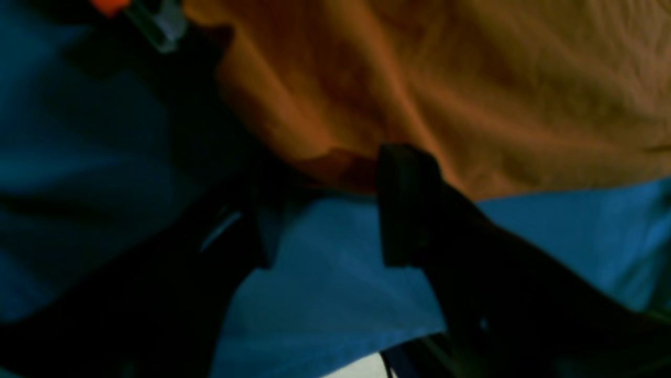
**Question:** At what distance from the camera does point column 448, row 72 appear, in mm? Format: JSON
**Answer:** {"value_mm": 128}

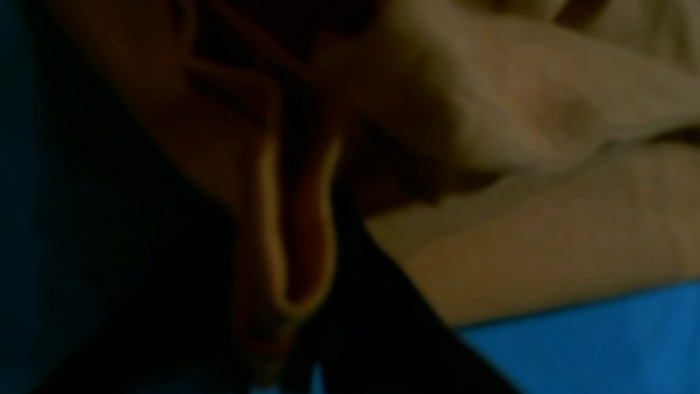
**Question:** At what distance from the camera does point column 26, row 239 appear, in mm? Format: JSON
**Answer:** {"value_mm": 79}

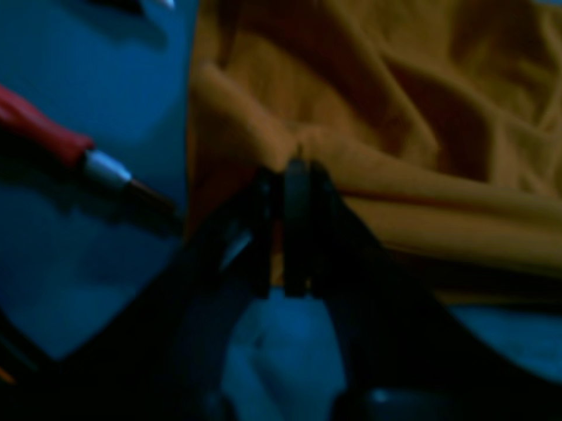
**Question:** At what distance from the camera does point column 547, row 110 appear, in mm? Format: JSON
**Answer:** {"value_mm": 196}

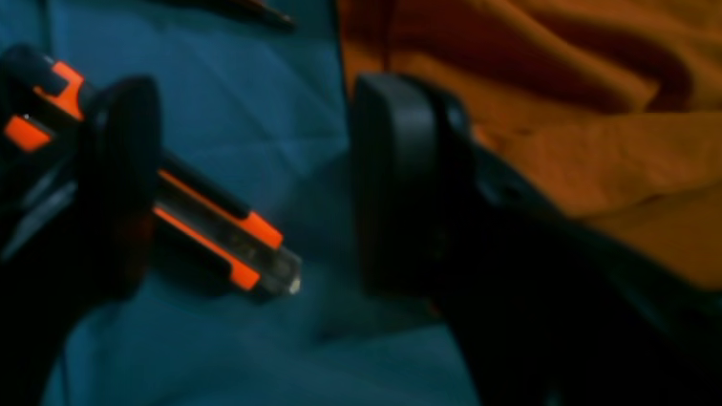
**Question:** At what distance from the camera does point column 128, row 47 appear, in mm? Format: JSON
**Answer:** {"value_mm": 221}

